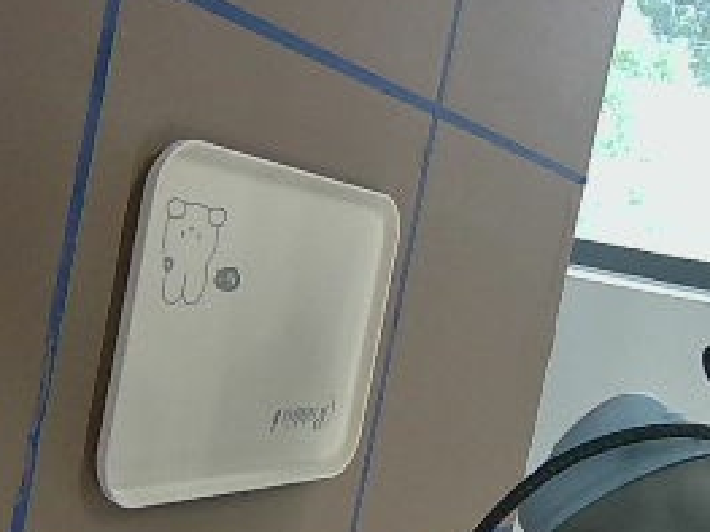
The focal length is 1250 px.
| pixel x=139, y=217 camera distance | 73.0 cm |
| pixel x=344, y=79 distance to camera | 89.5 cm |
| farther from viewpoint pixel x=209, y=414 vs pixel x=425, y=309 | Pixel x=425, y=309 |
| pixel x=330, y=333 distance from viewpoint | 94.2 cm |
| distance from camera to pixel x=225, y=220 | 80.2 cm |
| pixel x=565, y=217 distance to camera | 133.2 cm |
